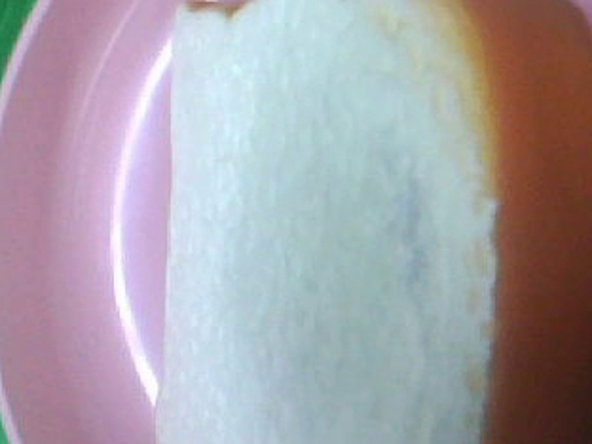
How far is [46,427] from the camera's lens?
23.7 cm

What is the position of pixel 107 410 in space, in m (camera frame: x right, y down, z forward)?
(-0.048, 0.047, 0.244)

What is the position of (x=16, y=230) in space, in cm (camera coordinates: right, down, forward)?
(-7.1, 0.2, 24.0)

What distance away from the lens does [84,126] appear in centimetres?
24.1

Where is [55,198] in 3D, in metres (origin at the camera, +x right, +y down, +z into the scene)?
(-0.062, -0.006, 0.244)

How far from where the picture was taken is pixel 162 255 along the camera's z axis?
0.239 metres

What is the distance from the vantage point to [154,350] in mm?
242

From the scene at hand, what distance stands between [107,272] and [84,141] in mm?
34

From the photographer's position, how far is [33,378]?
0.240 meters

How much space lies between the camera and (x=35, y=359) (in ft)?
0.790

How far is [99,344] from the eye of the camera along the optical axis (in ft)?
0.803

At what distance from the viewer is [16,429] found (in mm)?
232

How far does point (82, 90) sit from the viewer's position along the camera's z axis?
239 mm
